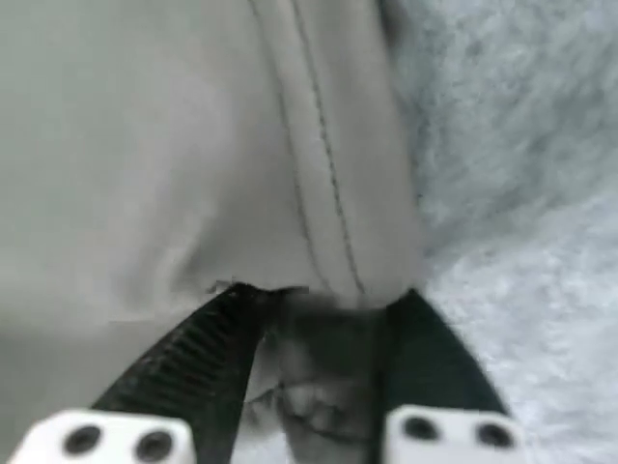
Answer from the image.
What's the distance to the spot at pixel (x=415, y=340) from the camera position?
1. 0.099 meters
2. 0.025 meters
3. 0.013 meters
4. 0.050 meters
1.
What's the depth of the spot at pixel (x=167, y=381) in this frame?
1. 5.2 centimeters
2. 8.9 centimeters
2.
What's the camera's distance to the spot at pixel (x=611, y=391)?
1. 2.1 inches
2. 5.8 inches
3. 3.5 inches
2.
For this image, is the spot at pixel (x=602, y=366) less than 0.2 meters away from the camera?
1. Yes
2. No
1.
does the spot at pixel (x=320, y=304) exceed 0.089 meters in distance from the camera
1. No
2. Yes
2.
